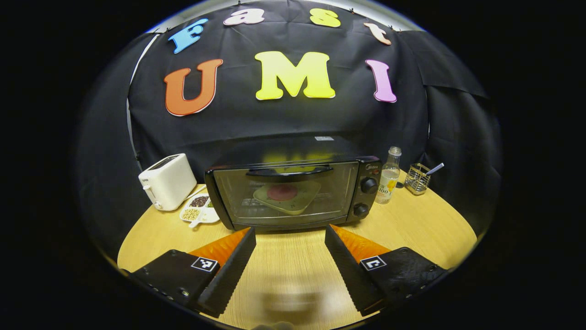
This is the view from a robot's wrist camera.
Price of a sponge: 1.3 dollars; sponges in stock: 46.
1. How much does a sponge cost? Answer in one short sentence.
A sponge costs 1.3 dollars.
2. I'm wondering how far the spot at pixel (x=207, y=70) is from the black electric oven near (x=293, y=192).
Roughly 0.665 meters in a straight line.
3. The spot at pixel (x=247, y=250) is it farther from camera than the black electric oven near (x=293, y=192)? Write 1 for yes and 0 for no.
0
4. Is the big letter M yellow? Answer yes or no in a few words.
Yes, it is yellow.
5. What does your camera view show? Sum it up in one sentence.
My gripper's two fingers point at a black oven on a wooden table, with a white appliance on the left, a bottle on the right and colourful letters on a dark cloth behind.
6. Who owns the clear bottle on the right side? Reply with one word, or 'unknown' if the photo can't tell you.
Unknown
